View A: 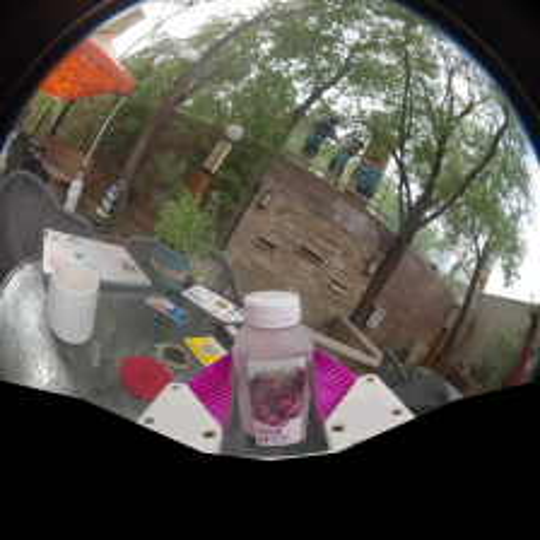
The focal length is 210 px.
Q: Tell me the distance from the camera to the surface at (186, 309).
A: 0.51 m
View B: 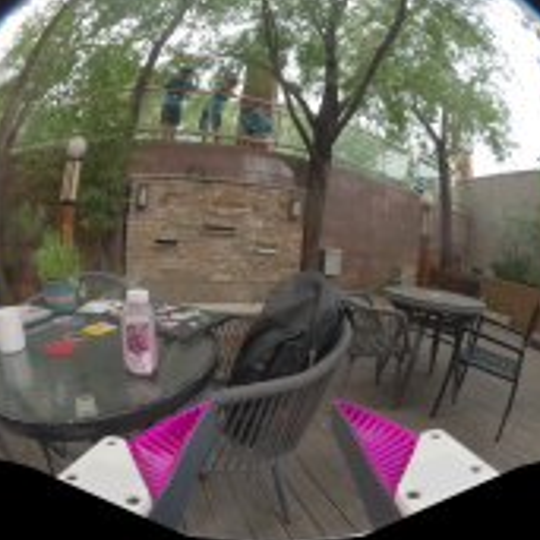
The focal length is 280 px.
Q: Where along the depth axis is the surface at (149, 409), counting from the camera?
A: 0.36 m
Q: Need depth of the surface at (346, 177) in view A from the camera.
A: 3.19 m
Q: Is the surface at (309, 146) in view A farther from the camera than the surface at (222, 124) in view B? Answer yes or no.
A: no
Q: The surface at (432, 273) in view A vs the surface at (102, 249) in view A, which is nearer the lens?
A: the surface at (102, 249) in view A
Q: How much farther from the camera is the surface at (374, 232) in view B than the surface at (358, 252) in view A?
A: 1.40 m
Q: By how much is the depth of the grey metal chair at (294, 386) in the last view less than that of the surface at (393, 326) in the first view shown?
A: 3.44 m
